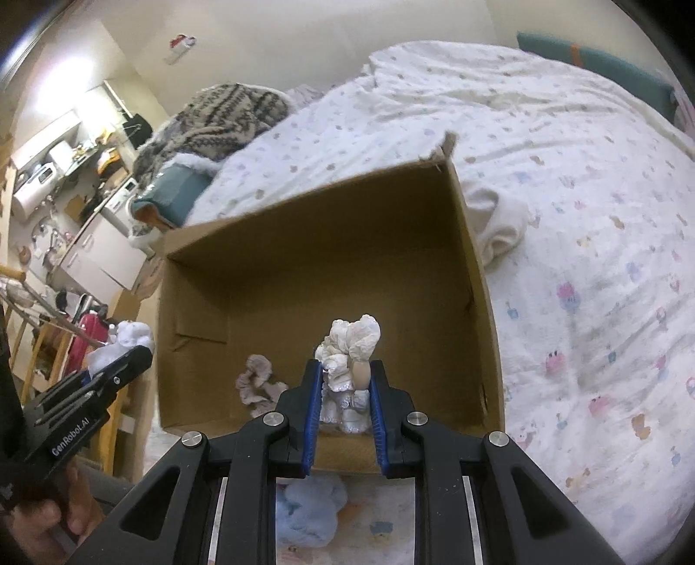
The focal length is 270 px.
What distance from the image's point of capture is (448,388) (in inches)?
8.02

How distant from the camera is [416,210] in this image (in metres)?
0.196

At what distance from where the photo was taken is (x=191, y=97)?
1.083 meters

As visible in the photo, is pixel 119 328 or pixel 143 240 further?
pixel 143 240

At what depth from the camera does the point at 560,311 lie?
19.2 centimetres

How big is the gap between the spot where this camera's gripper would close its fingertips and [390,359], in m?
0.108

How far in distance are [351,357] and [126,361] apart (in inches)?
6.04

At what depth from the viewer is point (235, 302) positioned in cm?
31.1

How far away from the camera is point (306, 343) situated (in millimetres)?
262

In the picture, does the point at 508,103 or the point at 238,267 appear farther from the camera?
the point at 508,103

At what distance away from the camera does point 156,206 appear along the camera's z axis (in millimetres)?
440

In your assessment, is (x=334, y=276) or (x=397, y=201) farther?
(x=334, y=276)

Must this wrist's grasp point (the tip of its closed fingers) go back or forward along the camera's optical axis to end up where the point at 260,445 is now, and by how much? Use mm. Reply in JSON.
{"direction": "back", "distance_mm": 64}

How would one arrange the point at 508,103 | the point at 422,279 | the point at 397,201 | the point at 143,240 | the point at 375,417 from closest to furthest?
the point at 375,417 < the point at 397,201 < the point at 422,279 < the point at 508,103 < the point at 143,240

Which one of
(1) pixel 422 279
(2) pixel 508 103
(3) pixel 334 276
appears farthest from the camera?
(2) pixel 508 103

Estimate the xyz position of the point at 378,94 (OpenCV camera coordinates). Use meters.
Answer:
(0.098, -0.623, 0.622)

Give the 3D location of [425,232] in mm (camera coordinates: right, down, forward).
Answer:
(73, -63, 229)

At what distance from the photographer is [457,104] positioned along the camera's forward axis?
1.672 ft

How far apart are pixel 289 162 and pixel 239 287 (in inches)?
16.61

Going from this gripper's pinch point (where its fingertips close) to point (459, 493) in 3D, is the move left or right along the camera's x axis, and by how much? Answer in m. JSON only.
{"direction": "right", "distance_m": 0.025}

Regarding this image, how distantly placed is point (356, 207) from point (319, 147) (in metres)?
0.536

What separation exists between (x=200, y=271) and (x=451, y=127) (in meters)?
0.533

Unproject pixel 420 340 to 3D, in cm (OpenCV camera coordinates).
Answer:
(6.5, 3.3, 22.4)

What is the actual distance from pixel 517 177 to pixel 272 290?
1.175ft

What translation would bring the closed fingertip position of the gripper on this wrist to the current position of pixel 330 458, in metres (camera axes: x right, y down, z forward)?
(-0.011, 0.064, 0.022)

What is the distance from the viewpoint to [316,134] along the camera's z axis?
0.661m

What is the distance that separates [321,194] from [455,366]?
171 mm
